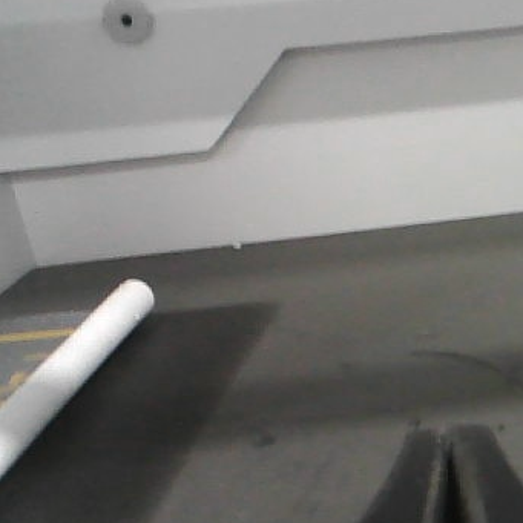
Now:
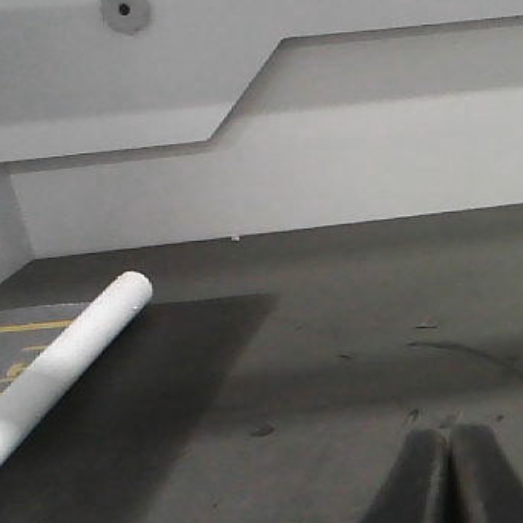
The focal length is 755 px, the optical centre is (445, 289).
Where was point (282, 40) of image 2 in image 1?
[284, 51]
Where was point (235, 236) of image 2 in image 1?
[237, 245]
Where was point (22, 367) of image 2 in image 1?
[24, 377]
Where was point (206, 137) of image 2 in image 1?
[207, 147]
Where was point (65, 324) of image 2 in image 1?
[66, 333]
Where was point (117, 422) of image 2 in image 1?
[118, 432]
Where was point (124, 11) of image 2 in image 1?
[127, 22]
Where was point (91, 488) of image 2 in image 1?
[92, 498]
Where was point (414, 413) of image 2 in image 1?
[416, 423]
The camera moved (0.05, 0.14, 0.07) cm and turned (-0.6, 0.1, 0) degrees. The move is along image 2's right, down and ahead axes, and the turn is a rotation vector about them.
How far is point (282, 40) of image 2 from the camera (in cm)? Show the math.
In image 1: (284, 51)
Lens distortion: small
Corrected for the turn = (284, 51) rotated by (0.6, -0.1, 0) degrees = (282, 42)
Disparity in y = 42 - 40 = 2 px, too small to triangulate
Estimated depth ~ 91.0 cm
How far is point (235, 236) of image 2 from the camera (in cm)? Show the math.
In image 1: (237, 245)
Lens distortion: small
Corrected for the turn = (237, 245) rotated by (0.6, -0.1, 0) degrees = (235, 237)
Disparity in y = 237 - 236 = 1 px, too small to triangulate
Estimated depth ~ 100.3 cm
